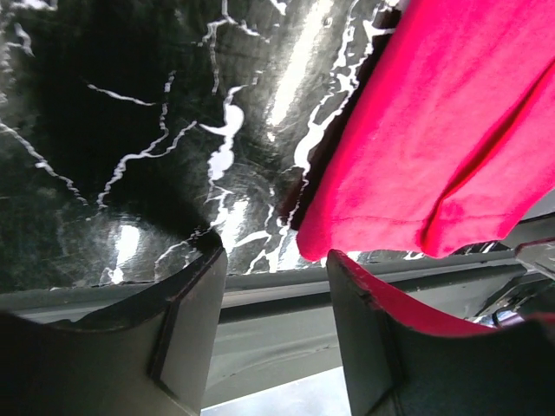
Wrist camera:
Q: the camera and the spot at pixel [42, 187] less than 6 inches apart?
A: yes
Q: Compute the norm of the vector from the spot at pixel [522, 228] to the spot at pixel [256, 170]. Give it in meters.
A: 0.252 meters
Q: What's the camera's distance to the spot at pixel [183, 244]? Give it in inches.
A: 5.4 inches
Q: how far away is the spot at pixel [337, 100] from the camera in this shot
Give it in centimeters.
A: 11.9 centimeters
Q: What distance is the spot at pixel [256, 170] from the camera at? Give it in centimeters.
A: 12.6 centimeters
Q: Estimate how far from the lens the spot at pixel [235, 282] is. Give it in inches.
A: 6.8 inches
